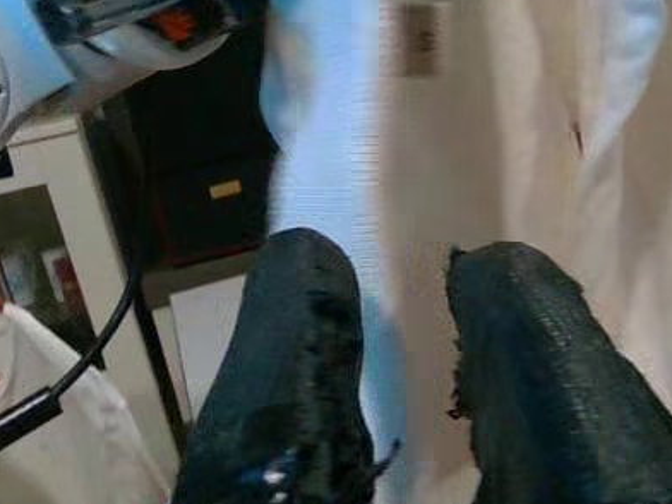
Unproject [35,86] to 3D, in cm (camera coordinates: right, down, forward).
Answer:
(-10.6, -5.8, 24.2)

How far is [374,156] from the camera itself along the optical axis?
114mm

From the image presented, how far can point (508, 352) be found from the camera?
72 millimetres

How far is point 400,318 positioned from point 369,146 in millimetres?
29

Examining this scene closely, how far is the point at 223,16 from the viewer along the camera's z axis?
0.619 ft

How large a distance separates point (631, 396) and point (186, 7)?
162 mm

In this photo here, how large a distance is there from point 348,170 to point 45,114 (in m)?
0.18

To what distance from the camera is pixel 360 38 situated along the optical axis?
0.12 metres

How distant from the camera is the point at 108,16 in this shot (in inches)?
7.14

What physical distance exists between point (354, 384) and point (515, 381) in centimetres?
1.6

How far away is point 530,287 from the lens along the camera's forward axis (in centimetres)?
7.8

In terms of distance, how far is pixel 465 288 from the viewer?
3.37 inches

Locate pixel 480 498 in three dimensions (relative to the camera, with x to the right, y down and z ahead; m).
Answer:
(0.014, 0.024, 0.070)

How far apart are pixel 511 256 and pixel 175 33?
147 millimetres

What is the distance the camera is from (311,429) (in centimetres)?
6.2

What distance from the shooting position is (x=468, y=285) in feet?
0.28

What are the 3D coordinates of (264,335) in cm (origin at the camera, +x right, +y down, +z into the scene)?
(-0.7, 0.8, 7.2)

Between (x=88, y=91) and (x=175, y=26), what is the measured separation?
68mm
